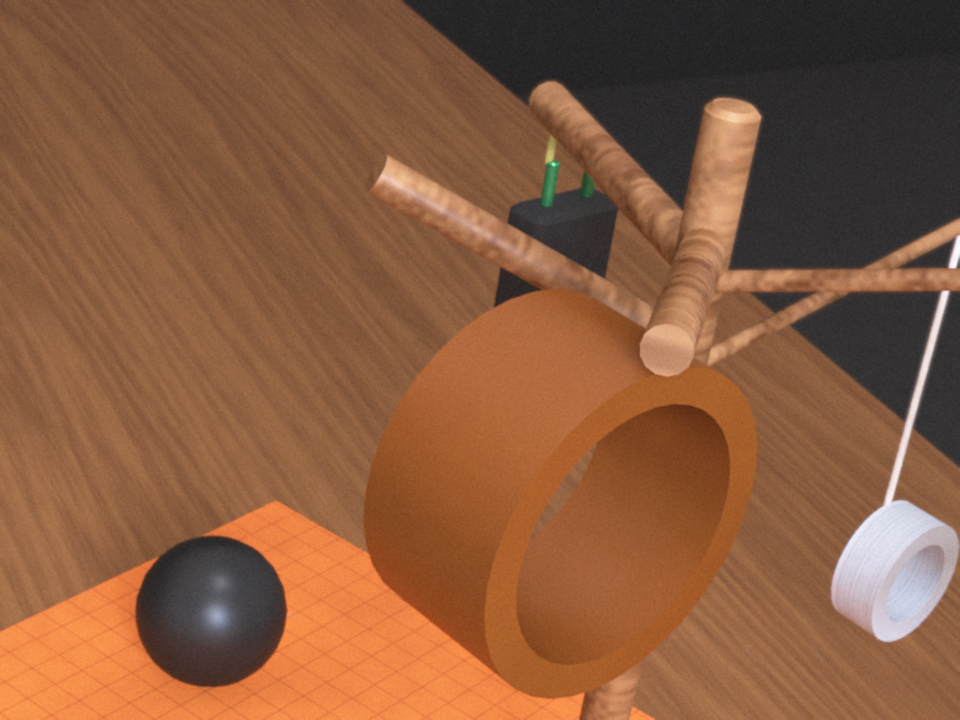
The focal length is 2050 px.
The distance from the camera to the ball seen at (211, 611) is 74 centimeters.
The camera's distance to pixel (874, 153) comes out to 350 centimeters.
Relative to the camera, pixel (753, 183) sits at a depth of 329 centimeters.
The ball seen at (211, 611) lies at a distance from pixel (452, 54) of about 80 centimeters.
The distance from the camera to pixel (666, 16) is 361 centimeters.
From where the picture was taken, pixel (137, 274) is about 108 centimeters away.
Pixel (874, 153) and pixel (753, 183) are 32 centimeters apart.
